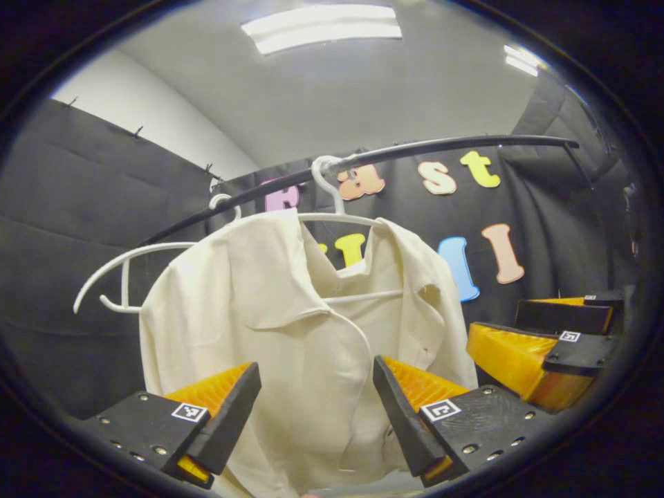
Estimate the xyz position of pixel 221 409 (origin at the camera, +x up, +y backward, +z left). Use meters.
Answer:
(-0.089, -0.070, 0.051)

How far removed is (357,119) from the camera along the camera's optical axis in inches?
76.94

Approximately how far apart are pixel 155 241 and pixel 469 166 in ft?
3.980

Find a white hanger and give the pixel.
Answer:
(341,218)

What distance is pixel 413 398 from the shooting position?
0.272 ft

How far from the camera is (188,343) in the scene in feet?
0.426

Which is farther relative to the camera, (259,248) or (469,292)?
(469,292)

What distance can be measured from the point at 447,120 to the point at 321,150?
5.105 ft

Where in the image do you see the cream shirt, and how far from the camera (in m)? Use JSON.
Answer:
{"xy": [301, 324], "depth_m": 0.165}

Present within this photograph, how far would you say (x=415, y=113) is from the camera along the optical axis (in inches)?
71.21

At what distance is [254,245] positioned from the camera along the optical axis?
0.192 metres

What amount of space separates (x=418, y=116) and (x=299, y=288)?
2548mm

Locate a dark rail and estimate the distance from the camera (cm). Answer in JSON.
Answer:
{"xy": [426, 149], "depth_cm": 24.4}

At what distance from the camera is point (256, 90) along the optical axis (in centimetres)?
146.2

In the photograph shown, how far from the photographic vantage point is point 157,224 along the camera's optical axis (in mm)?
794

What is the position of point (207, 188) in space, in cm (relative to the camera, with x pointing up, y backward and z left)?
(44.9, -121.6, 78.9)

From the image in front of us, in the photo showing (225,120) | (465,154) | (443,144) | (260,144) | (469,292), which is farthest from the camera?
(260,144)

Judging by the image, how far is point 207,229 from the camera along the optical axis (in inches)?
43.14

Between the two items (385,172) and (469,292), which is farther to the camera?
(385,172)

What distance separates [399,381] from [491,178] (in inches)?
41.51
